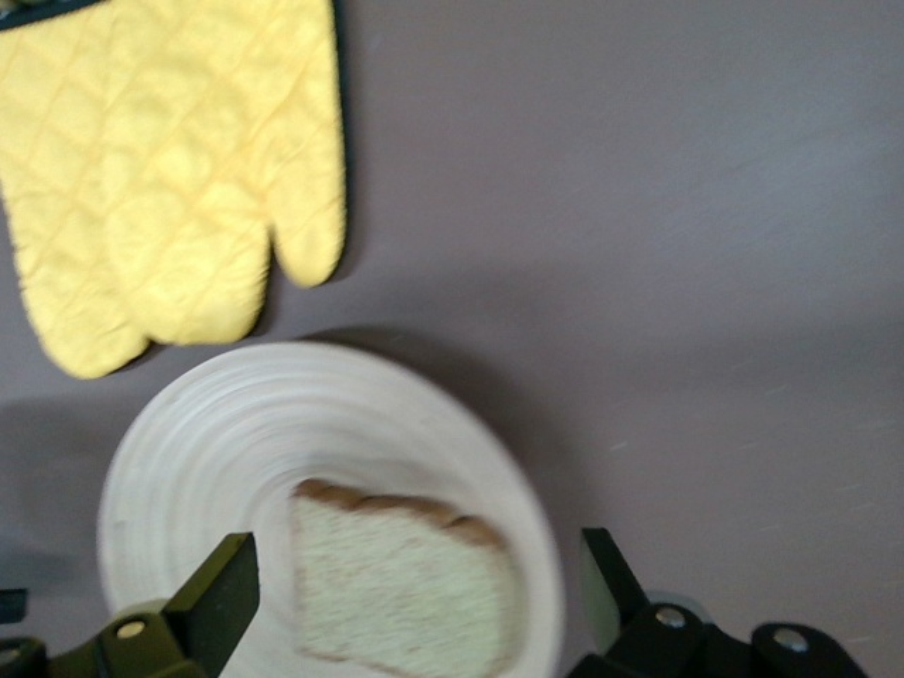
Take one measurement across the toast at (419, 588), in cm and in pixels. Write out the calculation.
Physical size ≈ 14.5 cm
Edges: (296, 568), (516, 605)
Size in the image = √((516 - 296)² + (605 - 568)²) = 223 px
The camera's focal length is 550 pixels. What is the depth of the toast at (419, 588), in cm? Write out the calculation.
Depth = focal length × physical size / size in the image = 550 × 14.5 / 223 = 35.8 cm
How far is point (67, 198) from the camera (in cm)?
35.5
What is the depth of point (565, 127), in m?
0.298
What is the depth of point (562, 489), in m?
0.334
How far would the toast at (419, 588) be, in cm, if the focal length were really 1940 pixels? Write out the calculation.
Depth = focal length × physical size / size in the image = 1940 × 14.5 / 223 = 126.1 cm
